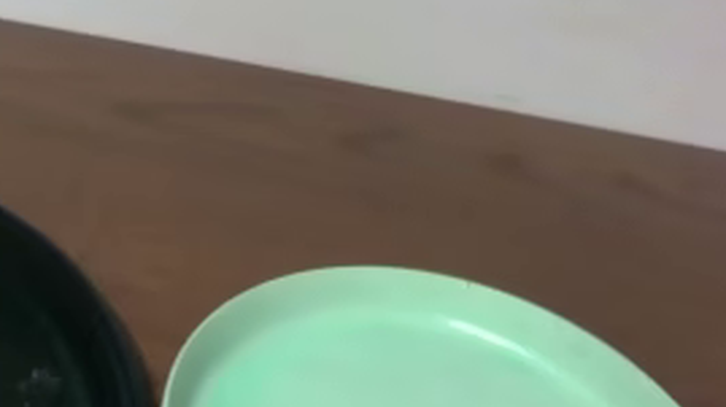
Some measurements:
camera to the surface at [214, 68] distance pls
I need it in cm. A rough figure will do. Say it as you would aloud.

Fifty-eight centimetres.

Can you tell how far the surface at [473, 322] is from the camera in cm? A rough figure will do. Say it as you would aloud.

Thirty-seven centimetres.

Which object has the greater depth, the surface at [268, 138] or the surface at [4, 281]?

The surface at [268, 138].

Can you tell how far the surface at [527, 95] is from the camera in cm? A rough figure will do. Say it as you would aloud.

Sixty-one centimetres.

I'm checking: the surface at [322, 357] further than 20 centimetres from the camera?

Yes.

